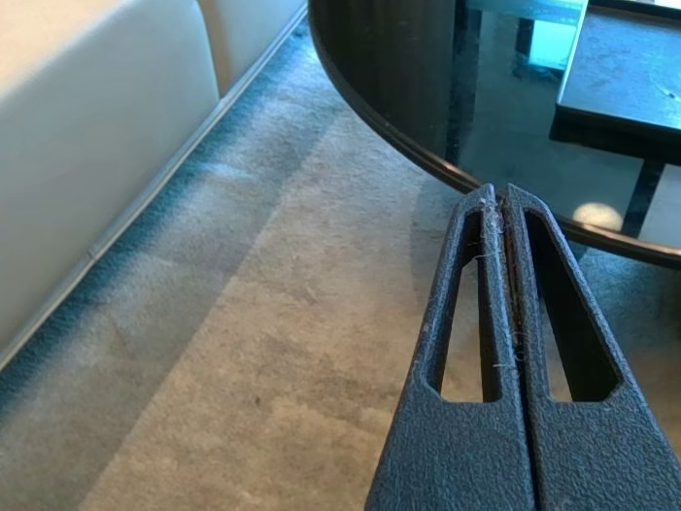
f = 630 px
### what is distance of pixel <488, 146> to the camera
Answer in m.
About 0.572 meters.

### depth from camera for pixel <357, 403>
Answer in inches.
About 35.2 inches.

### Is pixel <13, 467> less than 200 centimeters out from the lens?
Yes.

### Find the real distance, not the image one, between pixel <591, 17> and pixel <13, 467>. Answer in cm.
About 91.1 centimeters.

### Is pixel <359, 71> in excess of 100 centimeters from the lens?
No.

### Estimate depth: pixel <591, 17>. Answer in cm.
About 69.8 centimeters.

